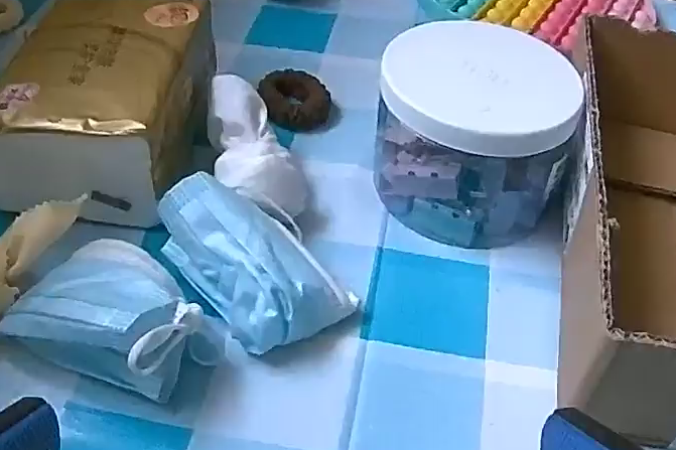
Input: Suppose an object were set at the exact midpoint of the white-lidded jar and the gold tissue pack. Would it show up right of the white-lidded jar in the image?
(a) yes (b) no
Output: (b) no
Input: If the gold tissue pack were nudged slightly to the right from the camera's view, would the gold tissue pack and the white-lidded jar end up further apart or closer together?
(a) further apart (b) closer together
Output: (b) closer together
